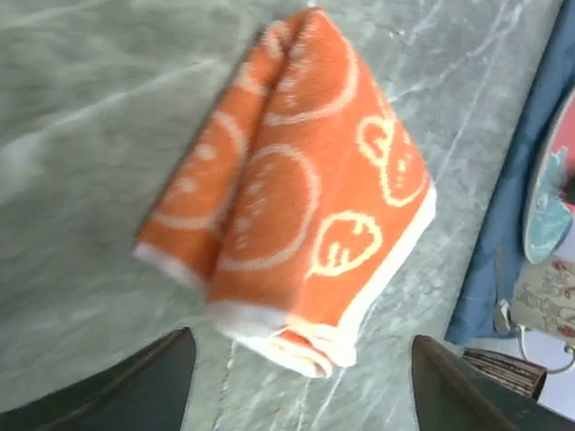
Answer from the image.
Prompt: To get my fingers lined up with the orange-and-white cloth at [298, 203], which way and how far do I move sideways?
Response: left by 0.3 centimetres

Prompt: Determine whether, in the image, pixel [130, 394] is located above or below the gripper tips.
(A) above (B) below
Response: B

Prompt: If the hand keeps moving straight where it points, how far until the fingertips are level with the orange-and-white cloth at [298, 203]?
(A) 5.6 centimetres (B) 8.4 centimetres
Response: A

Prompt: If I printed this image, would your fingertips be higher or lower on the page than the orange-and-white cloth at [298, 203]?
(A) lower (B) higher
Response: A

